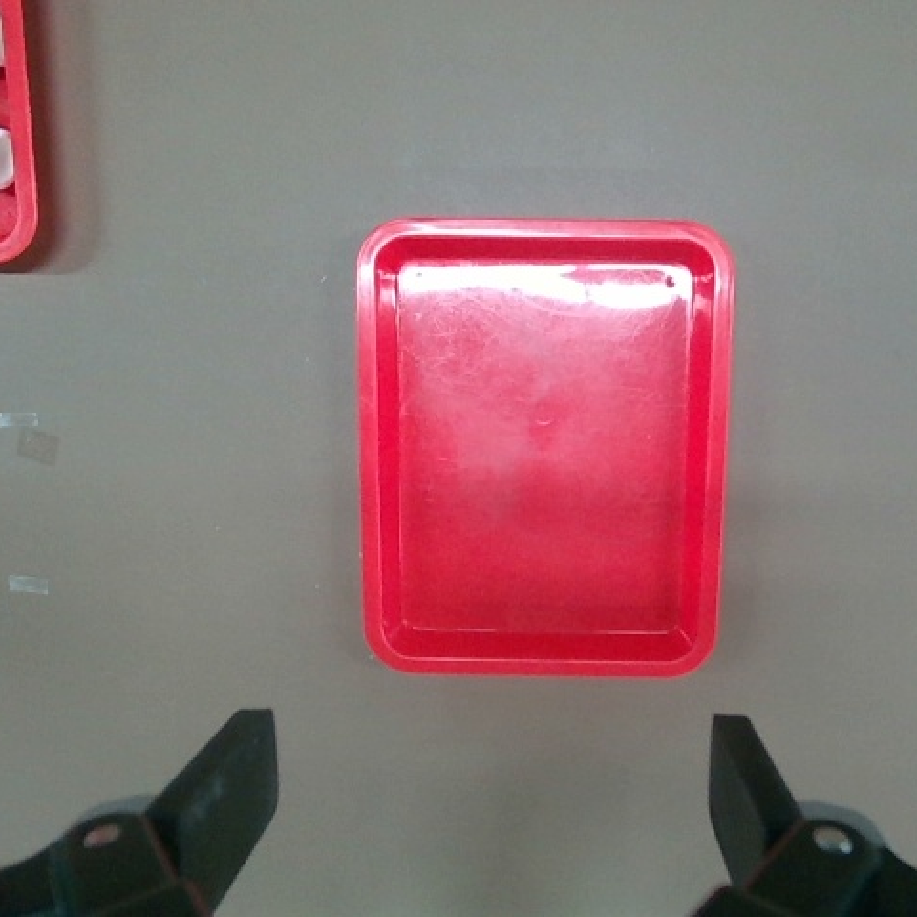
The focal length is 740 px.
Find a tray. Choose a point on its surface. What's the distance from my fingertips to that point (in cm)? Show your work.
Where the fingertips would meet: at (500, 730), depth ≈ 16.4 cm
Tray: at (541, 449), depth ≈ 56.1 cm
Ahead = object depth - fingertip depth = 56.1 - 16.4 = 39.7 cm
Right of the fingertips ≈ 0.5 cm
Down from the fingertips ≈ -6.9 cm
Straight-line distance = √(ahead² + right² + down²) = √(39.7² + 0.5² + (-6.9)²) = 40.3 cm
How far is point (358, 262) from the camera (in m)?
0.517
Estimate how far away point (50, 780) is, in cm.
60.6
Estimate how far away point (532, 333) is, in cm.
54.9
